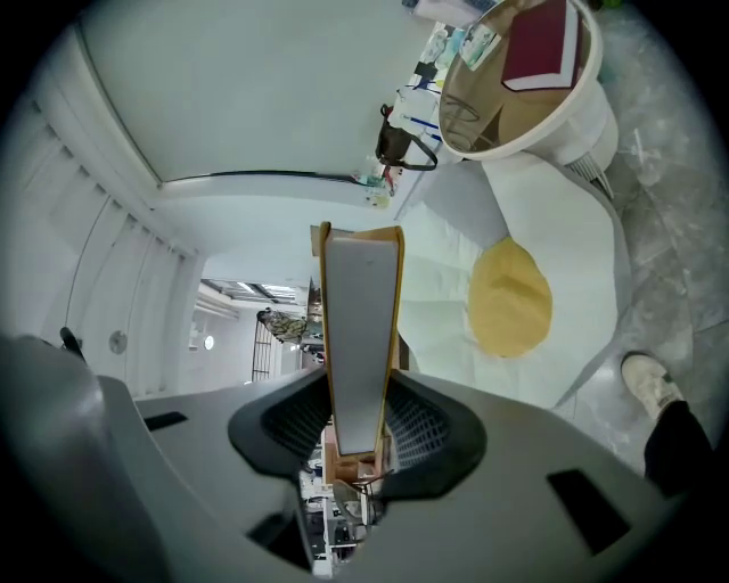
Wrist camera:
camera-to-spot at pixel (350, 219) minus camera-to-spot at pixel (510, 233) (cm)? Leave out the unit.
99.6

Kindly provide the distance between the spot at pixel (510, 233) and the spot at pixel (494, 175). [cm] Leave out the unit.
21.3

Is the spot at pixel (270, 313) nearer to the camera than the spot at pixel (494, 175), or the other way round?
spot at pixel (494, 175)

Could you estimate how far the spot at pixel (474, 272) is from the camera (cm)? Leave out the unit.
67.7

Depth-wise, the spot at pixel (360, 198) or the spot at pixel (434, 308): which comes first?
spot at pixel (434, 308)

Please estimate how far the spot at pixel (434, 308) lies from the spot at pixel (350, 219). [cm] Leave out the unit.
111.7

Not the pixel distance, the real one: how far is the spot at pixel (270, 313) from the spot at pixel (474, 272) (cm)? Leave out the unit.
276.4

